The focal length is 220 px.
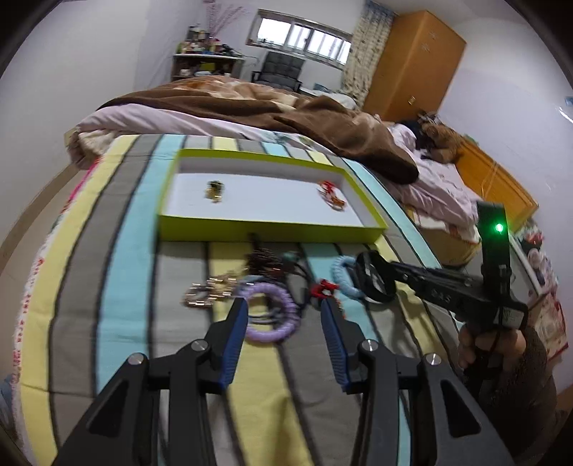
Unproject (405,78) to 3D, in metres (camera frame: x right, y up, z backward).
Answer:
(1.121, 1.546, -1.340)

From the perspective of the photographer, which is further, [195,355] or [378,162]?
[378,162]

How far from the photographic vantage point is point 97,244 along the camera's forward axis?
167mm

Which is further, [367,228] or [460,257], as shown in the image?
[460,257]

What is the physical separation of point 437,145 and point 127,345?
6.089 feet

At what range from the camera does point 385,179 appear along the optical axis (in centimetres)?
66.6

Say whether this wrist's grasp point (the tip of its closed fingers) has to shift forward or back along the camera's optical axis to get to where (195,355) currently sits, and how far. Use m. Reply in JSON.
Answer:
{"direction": "back", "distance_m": 0.061}

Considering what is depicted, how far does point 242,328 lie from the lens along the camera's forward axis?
10.1 cm

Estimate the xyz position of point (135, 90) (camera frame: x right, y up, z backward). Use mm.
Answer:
(-1241, 1307, -1178)

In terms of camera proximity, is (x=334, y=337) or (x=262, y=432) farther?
(x=262, y=432)

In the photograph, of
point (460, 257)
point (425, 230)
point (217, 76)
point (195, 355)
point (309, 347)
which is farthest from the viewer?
point (217, 76)

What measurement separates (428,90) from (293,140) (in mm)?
1988

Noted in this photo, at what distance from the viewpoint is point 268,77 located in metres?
1.934

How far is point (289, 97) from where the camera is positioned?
3.120ft

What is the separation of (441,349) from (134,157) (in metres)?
0.524

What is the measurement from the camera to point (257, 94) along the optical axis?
38.64 inches

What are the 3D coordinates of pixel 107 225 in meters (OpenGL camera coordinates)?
(-0.194, 0.024, -0.186)

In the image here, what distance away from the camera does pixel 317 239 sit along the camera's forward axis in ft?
0.841

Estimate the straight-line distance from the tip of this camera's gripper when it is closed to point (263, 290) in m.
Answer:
0.056

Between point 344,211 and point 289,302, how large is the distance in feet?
0.649

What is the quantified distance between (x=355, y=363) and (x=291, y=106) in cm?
102.2

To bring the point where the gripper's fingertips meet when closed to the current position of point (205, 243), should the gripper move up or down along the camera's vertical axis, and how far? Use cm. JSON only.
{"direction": "up", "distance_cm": 3.8}

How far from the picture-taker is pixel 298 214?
0.288 metres

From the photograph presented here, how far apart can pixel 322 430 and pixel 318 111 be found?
0.919 m

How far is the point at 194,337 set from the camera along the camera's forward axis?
0.491 feet

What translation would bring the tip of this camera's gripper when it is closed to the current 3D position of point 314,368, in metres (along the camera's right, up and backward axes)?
(0.026, -0.065, -0.029)

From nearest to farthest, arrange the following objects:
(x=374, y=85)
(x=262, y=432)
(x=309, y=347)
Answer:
1. (x=262, y=432)
2. (x=309, y=347)
3. (x=374, y=85)
